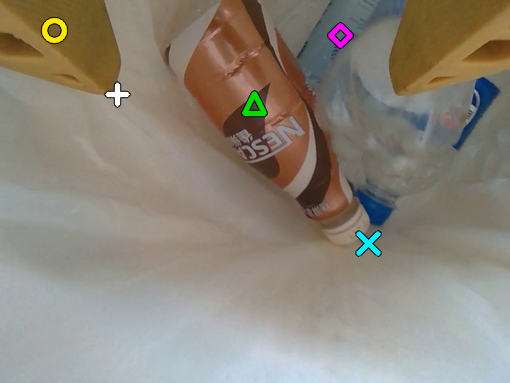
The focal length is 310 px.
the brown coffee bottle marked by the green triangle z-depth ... 14.2 centimetres
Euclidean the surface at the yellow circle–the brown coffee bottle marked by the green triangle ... 8.7 centimetres
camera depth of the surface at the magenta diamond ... 19.9 centimetres
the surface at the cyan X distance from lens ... 17.4 centimetres
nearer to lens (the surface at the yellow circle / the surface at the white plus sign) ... the surface at the yellow circle
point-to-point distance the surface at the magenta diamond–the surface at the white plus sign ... 14.3 centimetres
